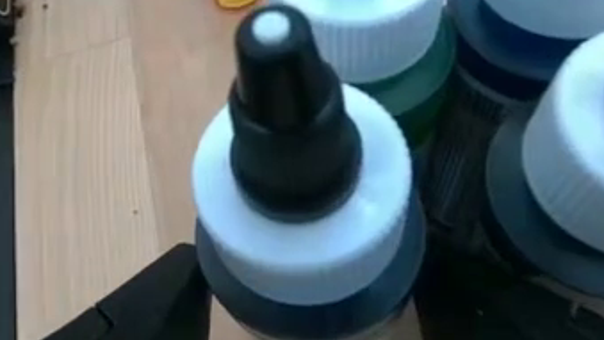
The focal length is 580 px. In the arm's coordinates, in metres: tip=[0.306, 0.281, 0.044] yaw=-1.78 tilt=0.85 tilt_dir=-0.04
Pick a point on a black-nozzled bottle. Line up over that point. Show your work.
Black-nozzled bottle: pixel (303, 198)
Going straight down, the gripper lands at: (314, 257)
Gap right in the image ≈ 0.004 m
Gap up in the image ≈ -0.007 m (measured parallel to the ground, though from here the point appears above the landing spot)
Image right, in the arm's axes = (cos(yaw), sin(yaw)) = (cos(-1.78), sin(-1.78)) = (-0.208, -0.978)
Image up, in the arm's axes = (-sin(yaw), cos(yaw)) = (0.978, -0.208)
Move = gap right × image right + gap up × image up = 0.004 × (-0.208, -0.978) + (-0.007) × (0.978, -0.208) = (-0.008, -0.002) m
New position = tip + move = (0.306, 0.281) + (-0.008, -0.002) = (0.298, 0.279) m
Length of the move = √((-0.008)² + (-0.002)²) = 0.008 m
Already lined up (within 0.02 m)? 0.008 < 0.02, so yes
